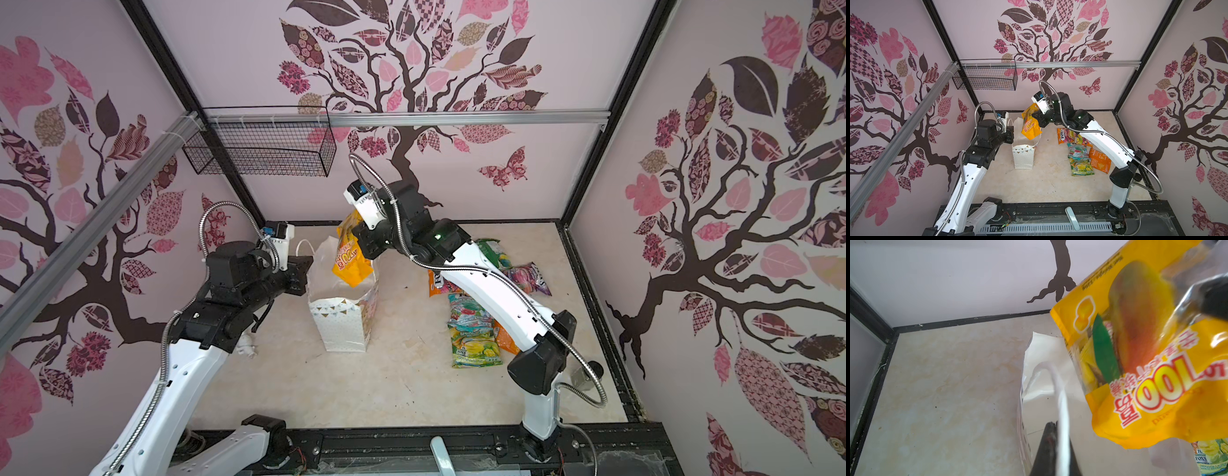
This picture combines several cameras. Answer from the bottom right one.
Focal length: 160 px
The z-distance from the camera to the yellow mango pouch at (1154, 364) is 11.0 centimetres.
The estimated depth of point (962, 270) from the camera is 45.3 centimetres.
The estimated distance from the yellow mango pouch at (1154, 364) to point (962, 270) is 52.0 centimetres.
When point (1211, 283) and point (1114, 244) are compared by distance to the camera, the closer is point (1211, 283).
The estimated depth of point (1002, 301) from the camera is 56.1 centimetres.
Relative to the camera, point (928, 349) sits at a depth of 49.3 centimetres.
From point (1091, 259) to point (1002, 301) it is 35.5 centimetres.
